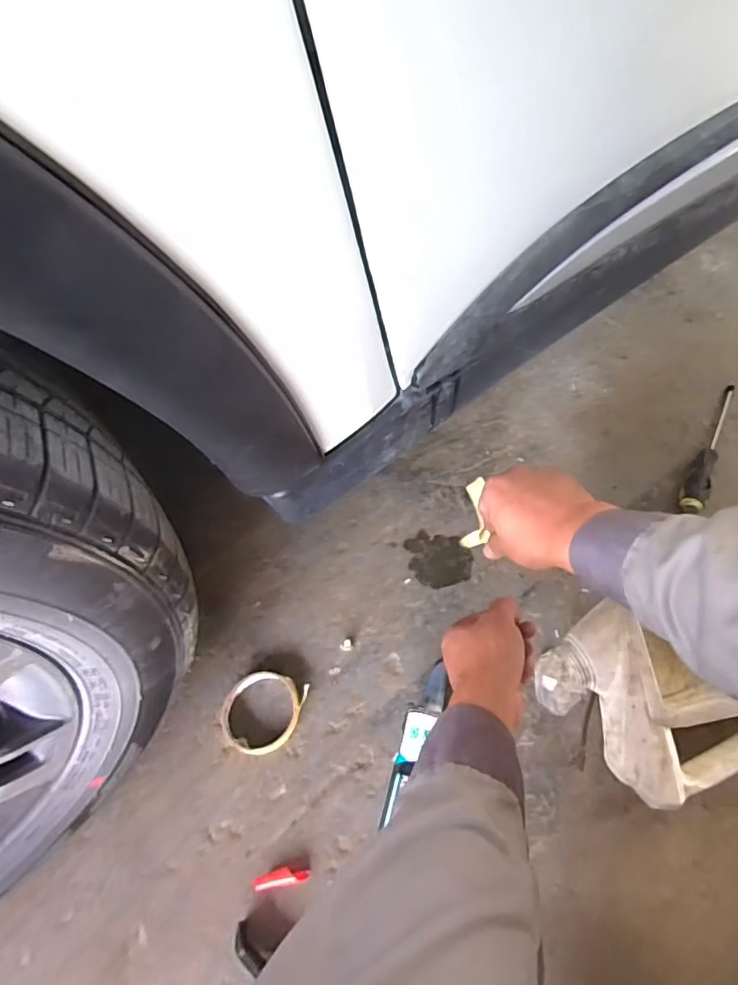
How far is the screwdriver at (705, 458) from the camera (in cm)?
78.6
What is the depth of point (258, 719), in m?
0.590
